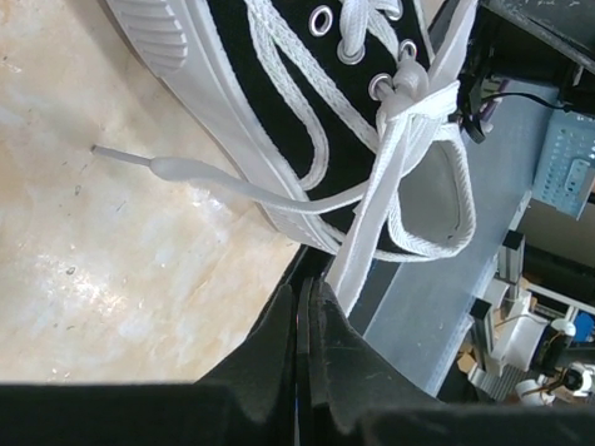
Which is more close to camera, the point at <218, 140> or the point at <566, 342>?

the point at <218, 140>

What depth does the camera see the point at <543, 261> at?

4.096 m

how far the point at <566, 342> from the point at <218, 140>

0.957 m

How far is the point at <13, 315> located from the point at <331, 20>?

0.136 m

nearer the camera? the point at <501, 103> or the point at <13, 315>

the point at <13, 315>

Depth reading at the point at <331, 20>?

0.165 m

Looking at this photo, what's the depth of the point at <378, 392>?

0.079 m

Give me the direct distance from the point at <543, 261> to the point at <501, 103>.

3.932 m

